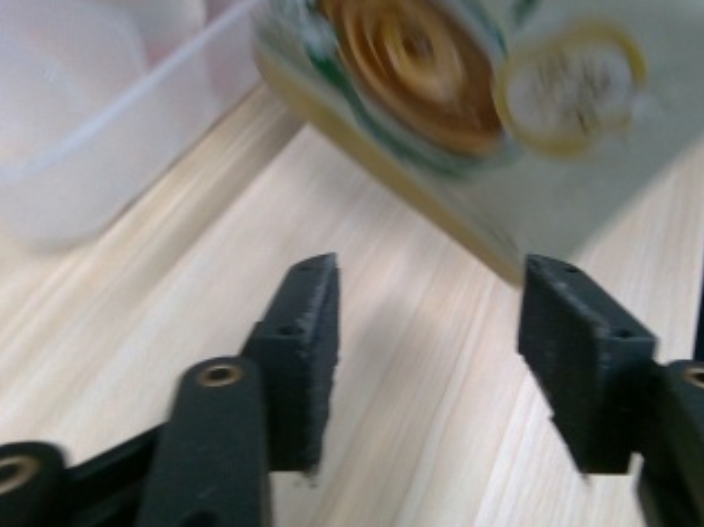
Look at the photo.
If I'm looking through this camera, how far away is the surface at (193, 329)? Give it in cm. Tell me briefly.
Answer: About 17.4 centimeters from the camera.
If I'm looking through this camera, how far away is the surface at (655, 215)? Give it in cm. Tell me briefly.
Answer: About 21.5 centimeters from the camera.
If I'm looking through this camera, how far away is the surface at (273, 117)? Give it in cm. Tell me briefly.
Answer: About 22.4 centimeters from the camera.
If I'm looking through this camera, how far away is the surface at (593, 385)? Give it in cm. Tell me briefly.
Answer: About 7.1 centimeters from the camera.
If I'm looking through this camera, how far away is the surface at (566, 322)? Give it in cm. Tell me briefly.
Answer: About 8.0 centimeters from the camera.
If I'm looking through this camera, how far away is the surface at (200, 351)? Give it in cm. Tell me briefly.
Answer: About 17.0 centimeters from the camera.
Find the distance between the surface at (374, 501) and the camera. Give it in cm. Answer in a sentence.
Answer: It's about 15.1 centimeters away.
